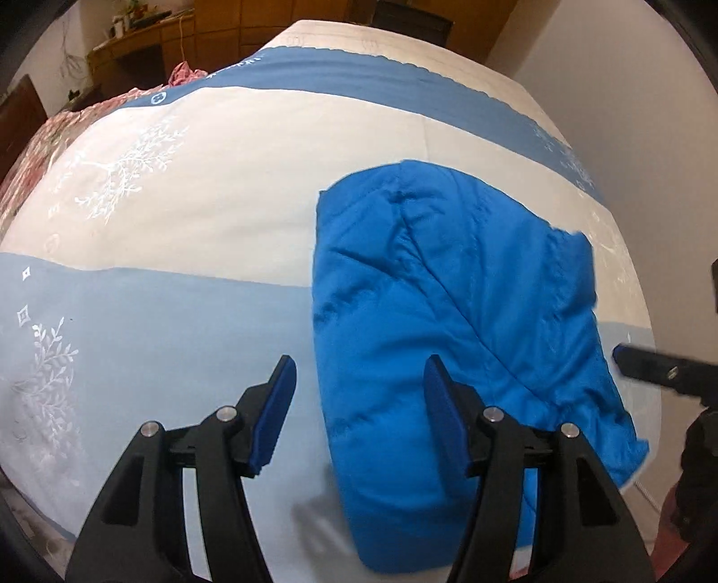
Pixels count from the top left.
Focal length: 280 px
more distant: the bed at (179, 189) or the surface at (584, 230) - The surface at (584, 230).
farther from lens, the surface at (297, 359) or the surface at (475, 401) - The surface at (297, 359).
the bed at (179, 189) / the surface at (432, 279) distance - 11.5 in.
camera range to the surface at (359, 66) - 18.0 in.
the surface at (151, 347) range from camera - 7.4 in.
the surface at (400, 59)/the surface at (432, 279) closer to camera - The surface at (432, 279).
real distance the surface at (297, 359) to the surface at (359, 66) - 24.1 in.
